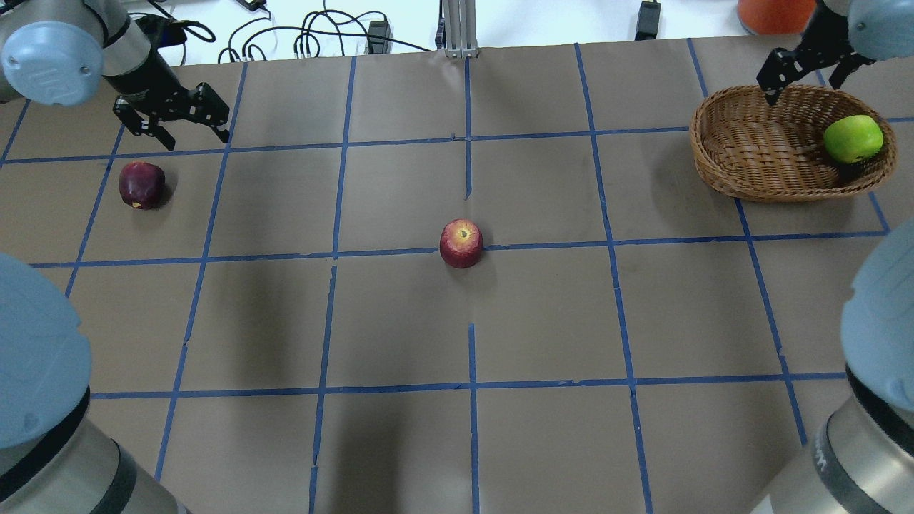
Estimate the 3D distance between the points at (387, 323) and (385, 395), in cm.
11.6
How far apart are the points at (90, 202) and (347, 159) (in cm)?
51.1
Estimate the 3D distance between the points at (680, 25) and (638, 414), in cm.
92.9
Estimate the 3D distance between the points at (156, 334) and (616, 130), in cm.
91.4
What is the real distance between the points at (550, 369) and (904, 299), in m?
0.556
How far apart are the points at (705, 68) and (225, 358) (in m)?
1.067
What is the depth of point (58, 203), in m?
0.983
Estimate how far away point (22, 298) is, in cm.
28.5
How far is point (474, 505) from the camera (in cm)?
71.5
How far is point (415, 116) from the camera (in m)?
1.007
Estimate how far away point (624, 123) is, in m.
0.979
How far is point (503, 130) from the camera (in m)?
0.985
